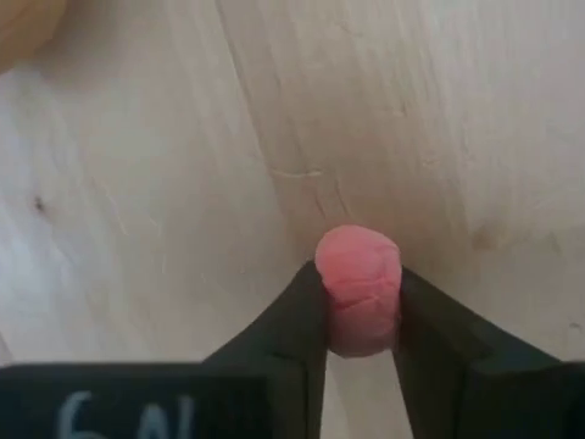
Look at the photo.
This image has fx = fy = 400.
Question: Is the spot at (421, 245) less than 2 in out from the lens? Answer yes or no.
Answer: no

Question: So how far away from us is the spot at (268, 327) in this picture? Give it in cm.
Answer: approximately 6.7 cm

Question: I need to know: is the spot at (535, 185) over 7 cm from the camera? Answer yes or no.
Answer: yes

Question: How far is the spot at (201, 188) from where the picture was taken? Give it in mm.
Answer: approximately 98 mm

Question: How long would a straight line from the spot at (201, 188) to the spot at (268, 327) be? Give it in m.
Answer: approximately 0.044 m

